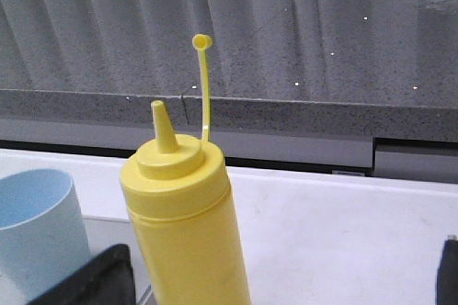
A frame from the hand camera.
Input: gripper to the bottle seen at (x=191, y=256): go left or go right?
Output: left
Input: Along the tool's pointing axis, how far past the tip is the bottle seen at (x=191, y=256)? (Unit: centimetres) A rough figure will do.
Output: approximately 13 centimetres
